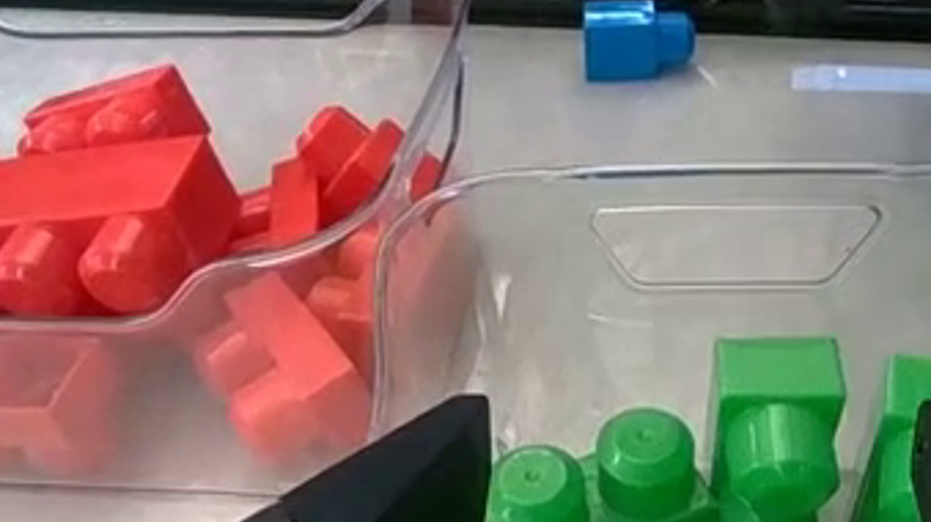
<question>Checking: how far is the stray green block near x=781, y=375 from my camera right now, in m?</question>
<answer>0.215 m.</answer>
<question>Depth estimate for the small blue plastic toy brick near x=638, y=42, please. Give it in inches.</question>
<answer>18.4 in.</answer>
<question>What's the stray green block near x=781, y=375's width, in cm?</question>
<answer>3.0 cm.</answer>
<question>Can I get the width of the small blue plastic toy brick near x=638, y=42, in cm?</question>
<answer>3.9 cm.</answer>
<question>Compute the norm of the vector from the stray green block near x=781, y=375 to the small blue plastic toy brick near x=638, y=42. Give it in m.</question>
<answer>0.295 m.</answer>
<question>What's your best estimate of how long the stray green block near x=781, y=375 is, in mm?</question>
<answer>43 mm.</answer>
